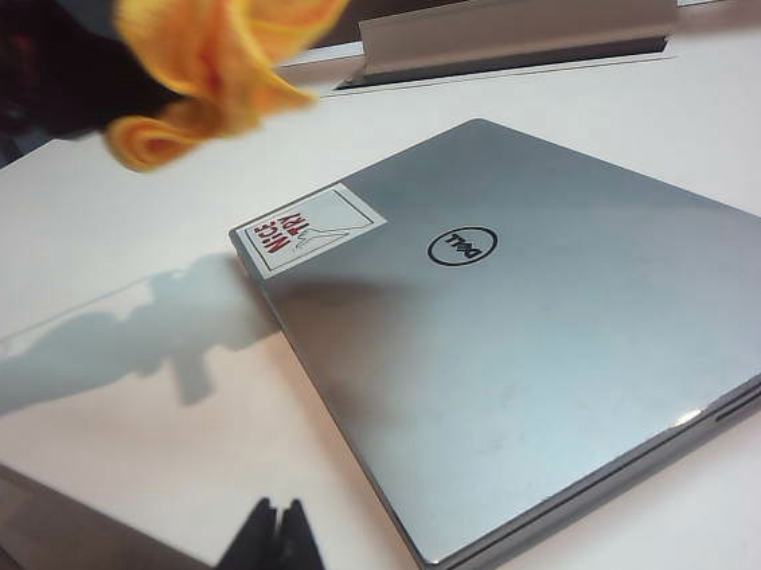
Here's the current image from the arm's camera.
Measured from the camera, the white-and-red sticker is 43.0 centimetres away.
